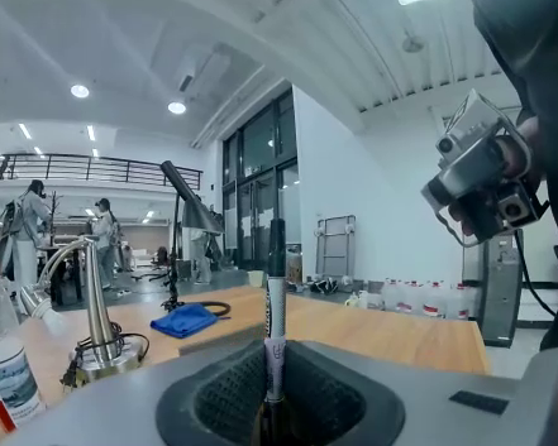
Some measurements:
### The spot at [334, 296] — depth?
Looks like 7.6 ft.

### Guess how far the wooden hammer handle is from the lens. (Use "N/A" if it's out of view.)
N/A

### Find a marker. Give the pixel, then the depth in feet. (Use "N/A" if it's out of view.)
[273, 295], 0.3 ft

